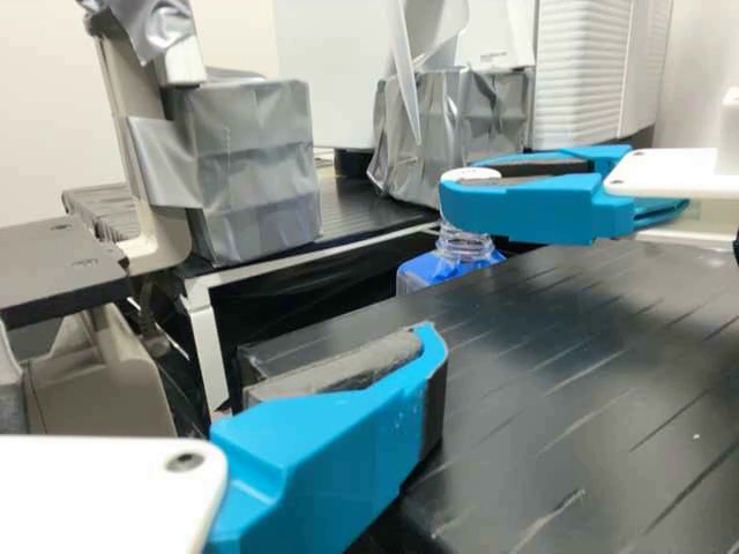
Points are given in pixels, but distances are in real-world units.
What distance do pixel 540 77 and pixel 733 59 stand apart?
334 mm

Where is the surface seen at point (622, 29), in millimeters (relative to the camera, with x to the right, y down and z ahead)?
(244, -240, 492)

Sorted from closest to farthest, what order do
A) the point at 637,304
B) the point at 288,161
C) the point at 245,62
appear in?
the point at 637,304, the point at 288,161, the point at 245,62

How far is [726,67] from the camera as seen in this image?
2.015 ft

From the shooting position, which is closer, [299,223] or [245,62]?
[299,223]

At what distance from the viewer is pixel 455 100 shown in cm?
39.0

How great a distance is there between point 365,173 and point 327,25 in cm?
16.8

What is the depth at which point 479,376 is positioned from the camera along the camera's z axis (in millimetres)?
188

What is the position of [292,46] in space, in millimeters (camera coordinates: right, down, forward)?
(-93, -279, 612)

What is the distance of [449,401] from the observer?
175 millimetres

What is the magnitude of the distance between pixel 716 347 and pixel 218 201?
0.26 meters

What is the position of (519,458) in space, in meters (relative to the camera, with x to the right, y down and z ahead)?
(0.043, 0.052, 0.146)

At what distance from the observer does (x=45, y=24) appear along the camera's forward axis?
0.77 m

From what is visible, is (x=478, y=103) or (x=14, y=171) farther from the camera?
(x=14, y=171)

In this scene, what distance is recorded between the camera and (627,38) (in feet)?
1.65

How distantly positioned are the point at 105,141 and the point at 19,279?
684 mm

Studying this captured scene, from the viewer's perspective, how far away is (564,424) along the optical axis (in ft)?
0.53

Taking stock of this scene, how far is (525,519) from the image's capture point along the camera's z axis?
4.97 inches

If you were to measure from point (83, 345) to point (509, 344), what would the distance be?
0.820ft

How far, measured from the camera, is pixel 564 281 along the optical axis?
0.27m

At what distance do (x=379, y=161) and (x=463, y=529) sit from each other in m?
0.43

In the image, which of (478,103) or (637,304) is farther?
(478,103)

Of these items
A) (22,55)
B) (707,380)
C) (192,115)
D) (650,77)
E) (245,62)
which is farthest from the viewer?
(245,62)
